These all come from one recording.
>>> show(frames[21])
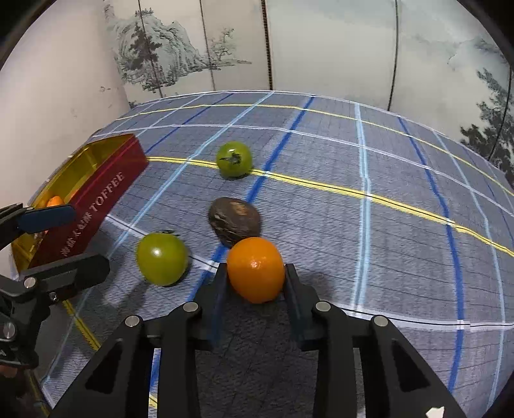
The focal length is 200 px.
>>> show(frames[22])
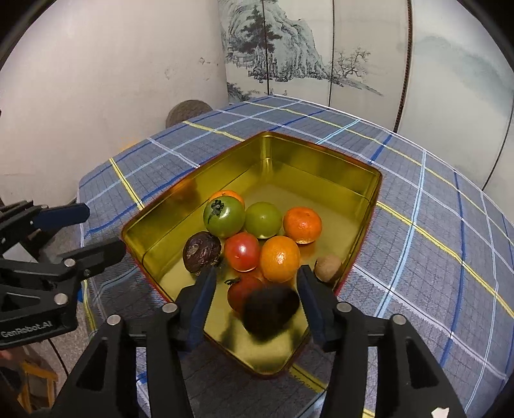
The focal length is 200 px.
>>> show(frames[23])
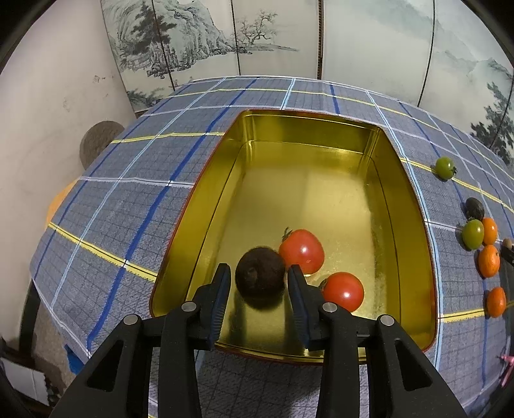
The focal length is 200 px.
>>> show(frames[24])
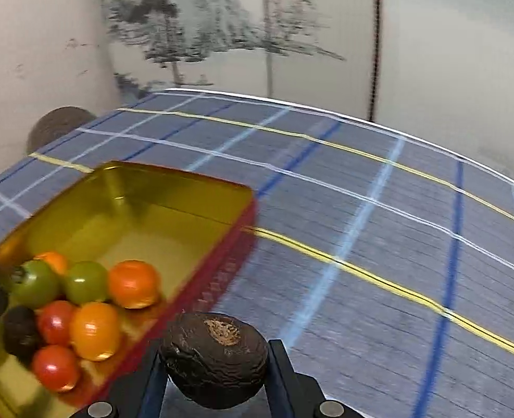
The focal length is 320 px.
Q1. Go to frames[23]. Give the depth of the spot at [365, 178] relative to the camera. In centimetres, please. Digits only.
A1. 20.4

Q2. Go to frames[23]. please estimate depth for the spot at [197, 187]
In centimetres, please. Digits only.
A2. 14.4

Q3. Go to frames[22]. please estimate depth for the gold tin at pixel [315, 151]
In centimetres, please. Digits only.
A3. 24.1

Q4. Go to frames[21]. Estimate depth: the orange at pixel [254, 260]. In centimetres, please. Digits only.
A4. 10.2

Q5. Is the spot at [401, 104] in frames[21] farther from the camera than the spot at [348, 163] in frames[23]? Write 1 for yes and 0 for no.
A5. 1

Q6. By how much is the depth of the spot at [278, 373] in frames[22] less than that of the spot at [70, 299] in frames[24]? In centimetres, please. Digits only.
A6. 12.0

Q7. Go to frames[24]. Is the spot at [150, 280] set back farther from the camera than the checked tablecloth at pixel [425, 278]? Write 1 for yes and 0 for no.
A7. 0

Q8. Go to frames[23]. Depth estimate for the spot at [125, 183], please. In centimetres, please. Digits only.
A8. 23.3

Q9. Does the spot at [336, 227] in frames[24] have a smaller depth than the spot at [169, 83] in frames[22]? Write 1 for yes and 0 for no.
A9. 1

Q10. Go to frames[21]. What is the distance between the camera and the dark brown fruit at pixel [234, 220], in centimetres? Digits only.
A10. 12.9

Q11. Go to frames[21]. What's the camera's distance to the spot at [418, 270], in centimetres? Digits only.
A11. 11.3

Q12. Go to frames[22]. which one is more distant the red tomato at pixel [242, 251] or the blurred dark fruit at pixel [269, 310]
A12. red tomato

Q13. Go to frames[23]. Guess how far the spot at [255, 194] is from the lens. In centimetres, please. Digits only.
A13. 19.9

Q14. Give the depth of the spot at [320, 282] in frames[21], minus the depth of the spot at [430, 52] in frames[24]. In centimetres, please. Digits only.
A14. -52.1

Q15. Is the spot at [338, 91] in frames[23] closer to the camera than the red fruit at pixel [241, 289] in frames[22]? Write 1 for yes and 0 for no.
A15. 0

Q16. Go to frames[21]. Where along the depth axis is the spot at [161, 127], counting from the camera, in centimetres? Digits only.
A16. 34.3

